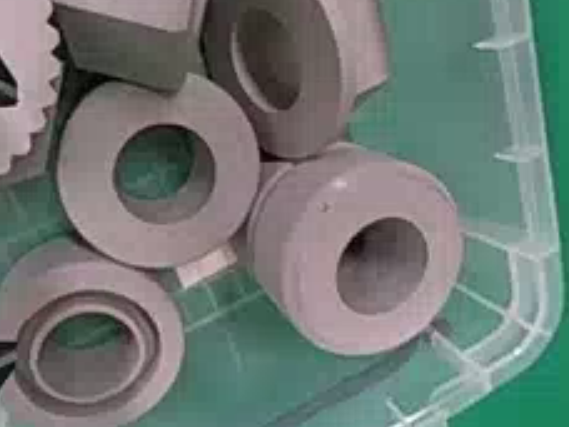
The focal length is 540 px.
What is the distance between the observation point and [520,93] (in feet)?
0.71

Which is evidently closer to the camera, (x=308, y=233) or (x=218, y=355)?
(x=308, y=233)

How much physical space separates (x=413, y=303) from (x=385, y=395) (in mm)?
46

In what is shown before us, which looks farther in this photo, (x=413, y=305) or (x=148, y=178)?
(x=148, y=178)

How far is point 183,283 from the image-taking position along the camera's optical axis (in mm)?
331

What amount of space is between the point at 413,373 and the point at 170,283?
150 millimetres

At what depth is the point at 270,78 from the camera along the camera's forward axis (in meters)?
0.27

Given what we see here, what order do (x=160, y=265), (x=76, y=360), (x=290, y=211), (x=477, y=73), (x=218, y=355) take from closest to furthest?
(x=477, y=73) < (x=290, y=211) < (x=160, y=265) < (x=76, y=360) < (x=218, y=355)

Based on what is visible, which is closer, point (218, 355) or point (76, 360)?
point (76, 360)

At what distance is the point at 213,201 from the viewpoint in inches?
10.52

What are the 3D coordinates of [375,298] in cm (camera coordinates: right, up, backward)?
(4.5, -4.3, -27.4)

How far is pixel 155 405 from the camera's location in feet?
1.00

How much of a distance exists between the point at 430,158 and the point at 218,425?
0.17 m

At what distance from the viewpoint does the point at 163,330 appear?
276mm

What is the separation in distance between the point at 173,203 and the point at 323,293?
101 millimetres

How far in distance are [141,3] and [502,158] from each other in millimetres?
157

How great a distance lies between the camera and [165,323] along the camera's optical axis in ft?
0.90

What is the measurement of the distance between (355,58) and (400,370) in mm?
152

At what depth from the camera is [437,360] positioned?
269 millimetres

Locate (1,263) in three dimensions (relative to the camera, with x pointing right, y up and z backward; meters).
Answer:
(-0.156, -0.027, -0.284)

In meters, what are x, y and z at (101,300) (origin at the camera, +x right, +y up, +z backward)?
(-0.091, -0.044, -0.261)

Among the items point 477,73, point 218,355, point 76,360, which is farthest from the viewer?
point 218,355

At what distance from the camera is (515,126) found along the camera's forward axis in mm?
224
